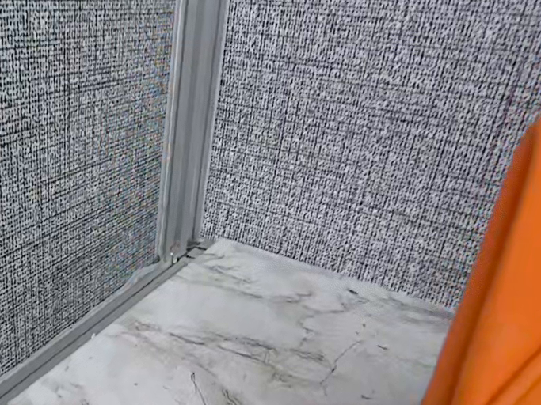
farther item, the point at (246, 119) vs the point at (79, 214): point at (246, 119)
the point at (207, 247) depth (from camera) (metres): 0.63
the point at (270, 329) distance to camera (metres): 0.46
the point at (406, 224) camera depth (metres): 0.59
